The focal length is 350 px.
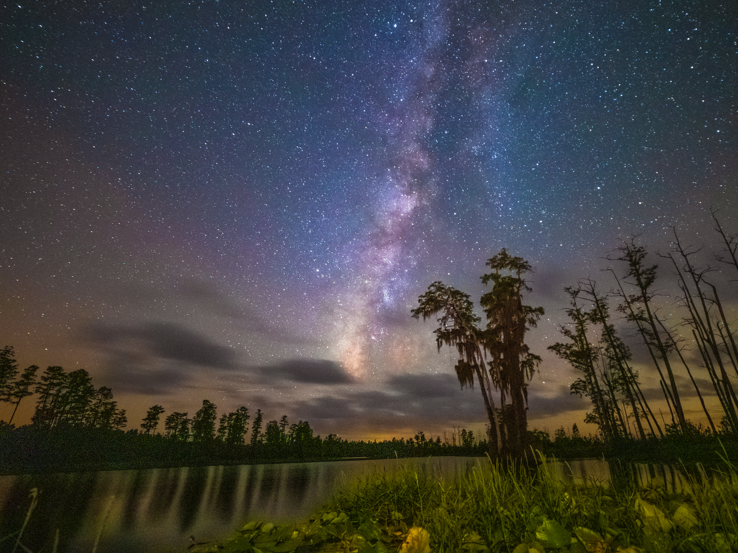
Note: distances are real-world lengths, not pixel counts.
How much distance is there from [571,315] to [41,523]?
31.9 meters

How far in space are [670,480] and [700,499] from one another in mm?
10485

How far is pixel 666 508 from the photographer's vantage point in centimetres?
333

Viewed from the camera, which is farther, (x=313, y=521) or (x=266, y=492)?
(x=266, y=492)

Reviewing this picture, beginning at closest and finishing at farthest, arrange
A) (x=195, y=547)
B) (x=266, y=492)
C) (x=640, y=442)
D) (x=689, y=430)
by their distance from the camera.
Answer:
1. (x=195, y=547)
2. (x=266, y=492)
3. (x=689, y=430)
4. (x=640, y=442)

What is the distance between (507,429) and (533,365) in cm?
332

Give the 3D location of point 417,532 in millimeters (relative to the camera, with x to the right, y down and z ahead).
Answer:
(435, 2117, 2764)

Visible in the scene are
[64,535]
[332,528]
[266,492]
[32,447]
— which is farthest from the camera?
[32,447]

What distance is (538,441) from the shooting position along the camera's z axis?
553 inches

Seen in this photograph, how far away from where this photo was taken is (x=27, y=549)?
157cm

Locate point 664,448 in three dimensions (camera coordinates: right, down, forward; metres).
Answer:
(20.86, 12.24, 21.59)

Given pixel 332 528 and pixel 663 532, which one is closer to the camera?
pixel 663 532

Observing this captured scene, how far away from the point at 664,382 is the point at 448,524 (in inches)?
1215

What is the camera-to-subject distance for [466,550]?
3.39m

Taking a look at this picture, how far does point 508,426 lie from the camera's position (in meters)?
12.9

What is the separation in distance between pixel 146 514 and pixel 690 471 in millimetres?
18060

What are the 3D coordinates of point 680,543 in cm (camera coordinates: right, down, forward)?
(239, 206, 231)

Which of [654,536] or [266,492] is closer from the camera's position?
[654,536]

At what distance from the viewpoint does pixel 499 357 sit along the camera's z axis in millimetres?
14016

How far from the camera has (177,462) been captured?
6270cm

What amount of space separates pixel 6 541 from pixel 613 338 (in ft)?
114

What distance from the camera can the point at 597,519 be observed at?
3528 mm

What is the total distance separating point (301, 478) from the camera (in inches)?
1084
